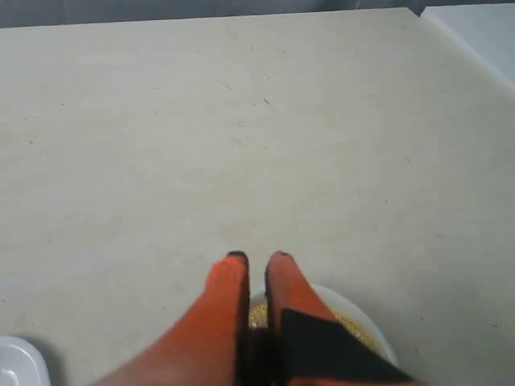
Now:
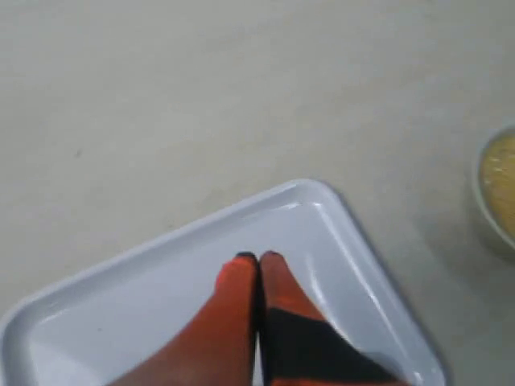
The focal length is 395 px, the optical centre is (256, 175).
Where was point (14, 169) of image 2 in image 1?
out of view
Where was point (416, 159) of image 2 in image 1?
[180, 305]
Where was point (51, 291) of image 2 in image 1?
out of view
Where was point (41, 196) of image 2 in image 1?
out of view
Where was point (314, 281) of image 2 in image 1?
out of view
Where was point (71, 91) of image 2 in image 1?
out of view
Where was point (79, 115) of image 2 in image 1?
out of view
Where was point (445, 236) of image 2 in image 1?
out of view
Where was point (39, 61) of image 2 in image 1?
out of view
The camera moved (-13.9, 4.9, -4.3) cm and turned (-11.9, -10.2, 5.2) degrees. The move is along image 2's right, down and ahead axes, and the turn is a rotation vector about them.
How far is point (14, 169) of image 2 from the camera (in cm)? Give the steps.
In image 1: out of view, so can't triangulate
Estimated depth ≈ 33.2 cm
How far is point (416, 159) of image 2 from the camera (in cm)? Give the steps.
In image 1: (180, 305)
Lens distortion: small
Without the rotation = (180, 305) rotated by (11.9, 10.2, -5.2) degrees = (261, 220)
Parallax in x = 261 - 416 = -155 px
Pixels from centre = 261 - 256 = 5 px
Depth = (focal length · move right - pixels from centre · move ahead) / parallax = (395 · (-13.9) - 5 · (-4.3)) / (-155) = (-5490.5 - (-21.5)) / (-155) = -5469 / (-155) = 35.3 cm
